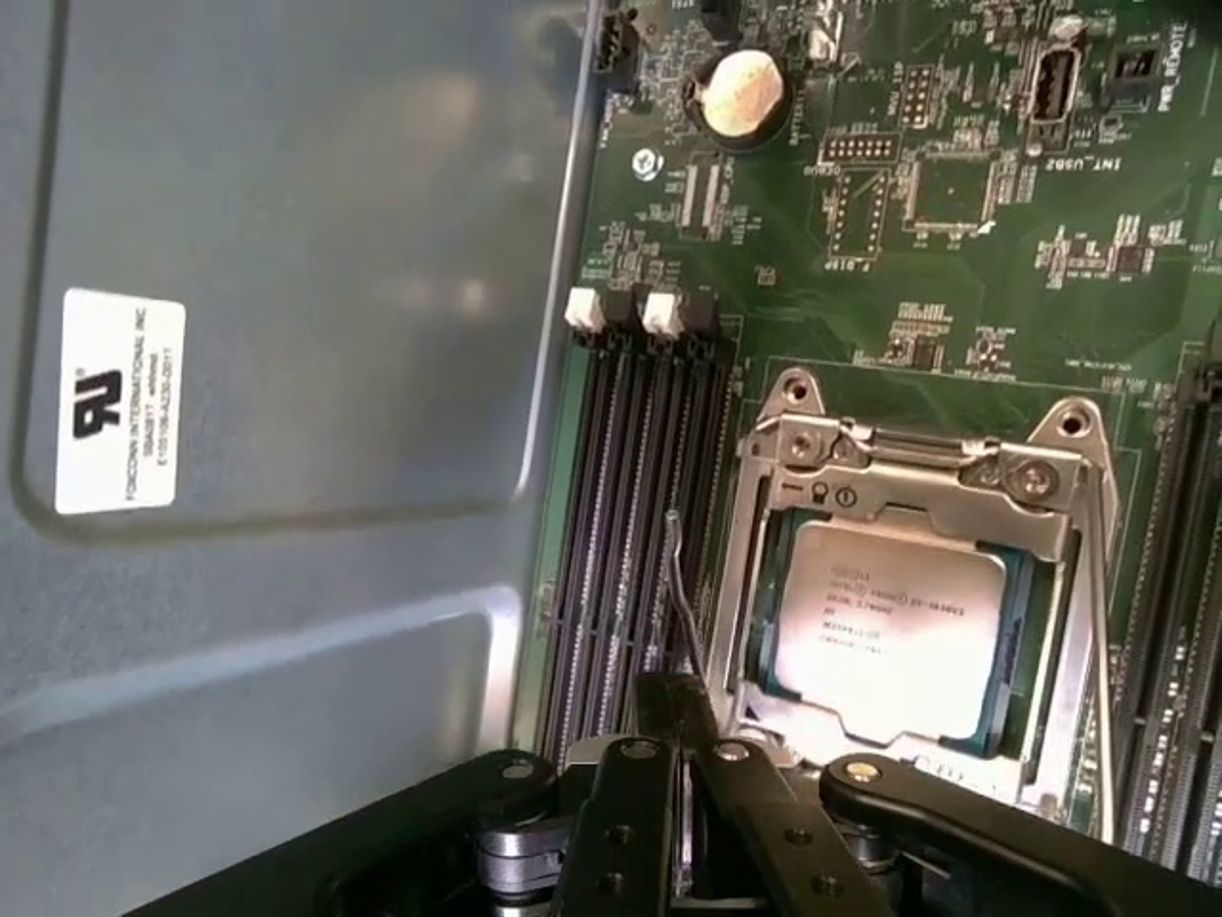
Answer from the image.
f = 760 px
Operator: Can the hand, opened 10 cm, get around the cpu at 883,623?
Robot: Yes
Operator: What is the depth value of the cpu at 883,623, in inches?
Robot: Maybe 6.1 in.
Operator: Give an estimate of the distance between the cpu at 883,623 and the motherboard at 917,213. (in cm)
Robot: Straight line: 8.7 cm.
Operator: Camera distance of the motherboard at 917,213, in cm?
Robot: About 16.0 cm from the camera.
